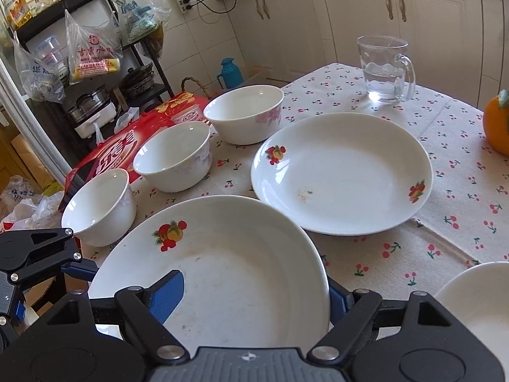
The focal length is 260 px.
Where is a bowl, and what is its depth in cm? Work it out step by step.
Location: (258, 119)
Endpoints: (213, 126), (281, 105)
Size in pixels = √((281 - 213)² + (126 - 105)²) = 71 px
Actual size ≈ 9.0 cm
Depth = focal length × actual size / size in pixels = 260 × 9.0 / 71 = 33.0 cm
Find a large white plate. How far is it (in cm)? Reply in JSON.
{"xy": [350, 175], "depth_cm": 27.1}
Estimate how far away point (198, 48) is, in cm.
152.6
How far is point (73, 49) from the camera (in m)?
0.819
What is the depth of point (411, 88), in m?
0.282
